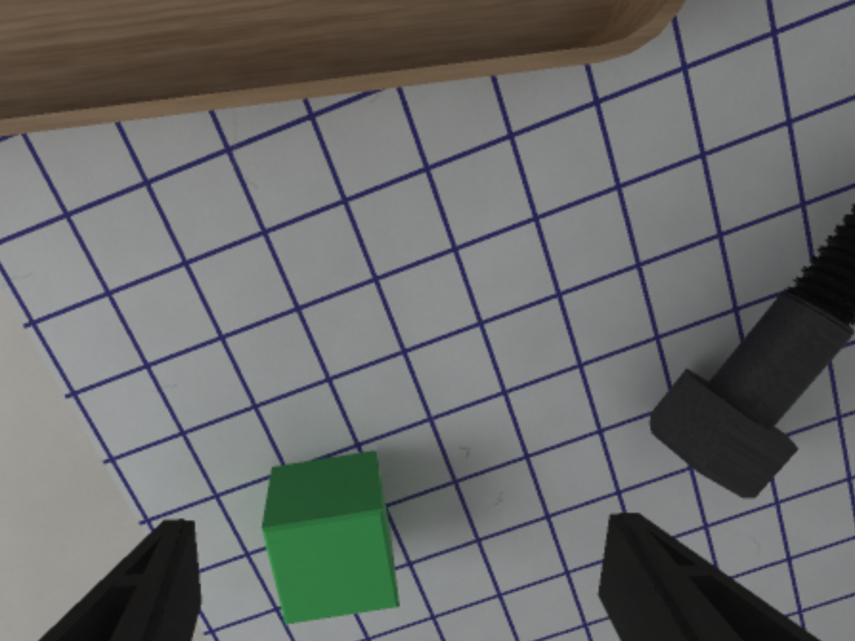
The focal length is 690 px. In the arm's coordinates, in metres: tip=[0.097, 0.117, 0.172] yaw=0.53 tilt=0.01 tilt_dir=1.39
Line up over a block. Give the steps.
Block: pixel (329, 538)
Going straight down, the gripper lands at: (375, 365)
Offset right in the picture ≈ -0.013 m
Offset up in the picture ≈ -0.034 m
Picture right, in the arm's axes = (cos(yaw), sin(yaw)) = (cos(0.53), sin(0.53)) = (0.863, 0.506)
Picture up, in the arm's axes = (-sin(yaw), cos(yaw)) = (-0.506, 0.863)
Move = offset right × picture right + offset up × picture up = -0.013 × (0.863, 0.506) + (-0.034) × (-0.506, 0.863) = (0.006, -0.036) m
New position = tip + move = (0.097, 0.117) + (0.006, -0.036) = (0.103, 0.081) m
Distance to move = √(0.006² + (-0.036)²) = 0.036 m
Lined up already (within 0.02 m)? 0.036 ≥ 0.02, so no
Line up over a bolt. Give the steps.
Bolt: pixel (810, 324)
Going straight down, the gripper lands at: (375, 365)
Offset right in the picture ≈ 0.109 m
Offset up in the picture ≈ 0.021 m
Picture right, in the arm's axes = (cos(yaw), sin(yaw)) = (cos(0.53), sin(0.53)) = (0.863, 0.506)
Picture up, in the arm's axes = (-sin(yaw), cos(yaw)) = (-0.506, 0.863)
Move = offset right × picture right + offset up × picture up = 0.109 × (0.863, 0.506) + 0.021 × (-0.506, 0.863) = (0.083, 0.073) m
New position = tip + move = (0.097, 0.117) + (0.083, 0.073) = (0.180, 0.190) m
Distance to move = √(0.083² + 0.073²) = 0.111 m
Lined up already (within 0.02 m)? 0.111 ≥ 0.02, so no
